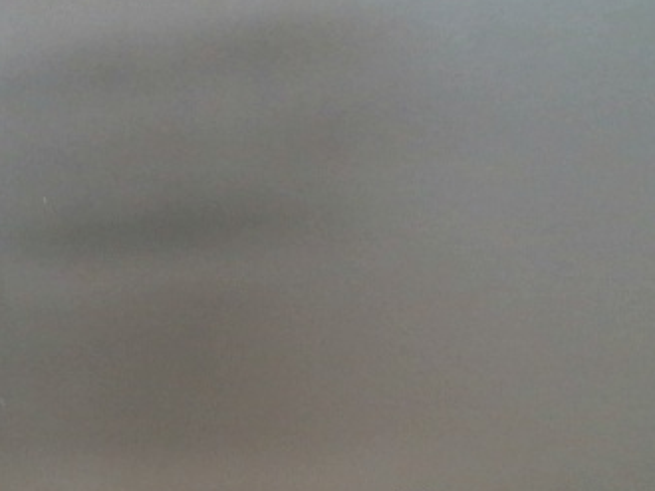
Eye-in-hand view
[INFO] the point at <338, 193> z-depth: 519 mm
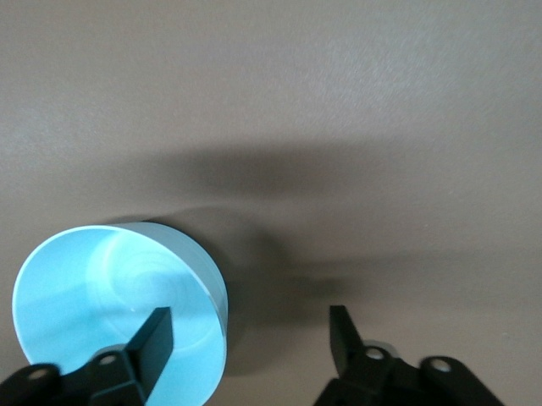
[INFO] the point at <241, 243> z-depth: 204 mm
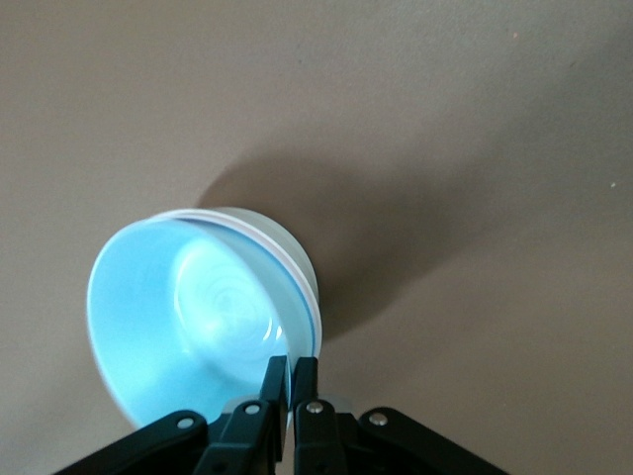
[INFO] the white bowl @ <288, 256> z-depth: 176 mm
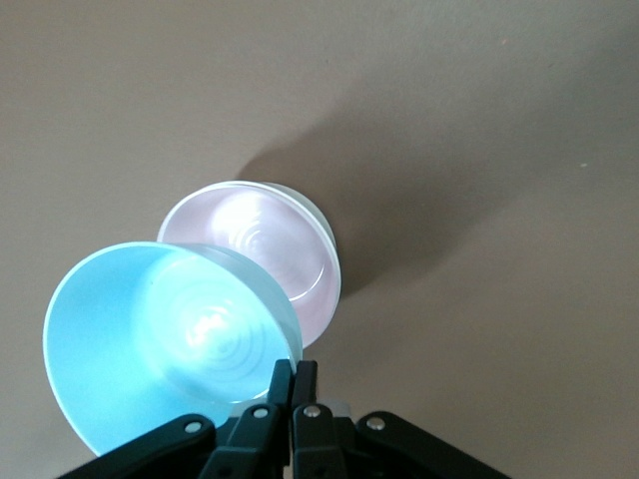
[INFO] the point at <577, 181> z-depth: 228 mm
